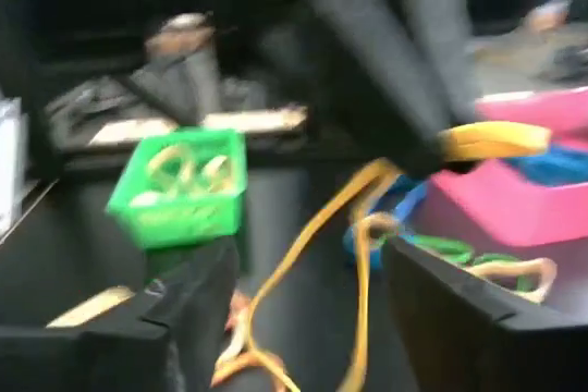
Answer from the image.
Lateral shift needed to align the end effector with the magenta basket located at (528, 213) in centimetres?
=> 18.9 centimetres right
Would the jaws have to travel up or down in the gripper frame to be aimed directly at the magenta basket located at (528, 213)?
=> down
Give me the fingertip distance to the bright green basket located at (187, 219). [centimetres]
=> around 23.0 centimetres
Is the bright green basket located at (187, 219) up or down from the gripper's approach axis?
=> down
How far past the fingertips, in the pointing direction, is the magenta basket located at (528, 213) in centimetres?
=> around 16.5 centimetres
